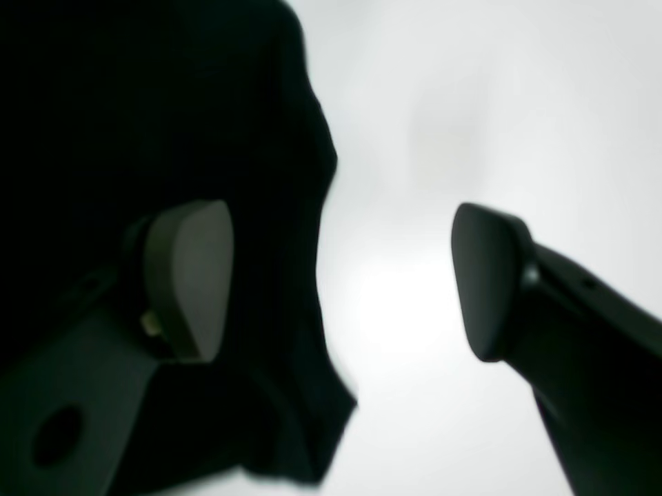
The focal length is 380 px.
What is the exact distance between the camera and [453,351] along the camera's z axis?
226 millimetres

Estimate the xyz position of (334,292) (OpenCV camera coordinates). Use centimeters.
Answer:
(0.2, 2.4, 20.5)

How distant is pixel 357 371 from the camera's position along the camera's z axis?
0.21 meters

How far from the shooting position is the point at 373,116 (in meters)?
0.20

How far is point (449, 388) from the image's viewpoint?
226 mm

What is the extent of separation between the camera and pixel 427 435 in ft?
0.74

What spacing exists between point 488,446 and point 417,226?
149mm

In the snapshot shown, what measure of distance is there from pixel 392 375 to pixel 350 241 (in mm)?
81

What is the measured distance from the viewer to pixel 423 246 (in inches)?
8.52

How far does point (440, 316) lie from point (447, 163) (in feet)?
0.29

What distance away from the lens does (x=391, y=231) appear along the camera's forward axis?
0.692ft

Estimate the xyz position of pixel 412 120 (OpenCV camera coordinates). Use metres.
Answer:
(0.046, -0.071, 0.210)

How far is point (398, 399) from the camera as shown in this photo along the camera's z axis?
21.9cm

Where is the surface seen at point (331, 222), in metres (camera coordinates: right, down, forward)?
(0.000, -0.014, 0.202)

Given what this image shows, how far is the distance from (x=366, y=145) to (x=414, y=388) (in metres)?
0.14

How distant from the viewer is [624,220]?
0.840 ft

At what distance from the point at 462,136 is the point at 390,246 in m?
0.08

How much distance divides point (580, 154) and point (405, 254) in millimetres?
139
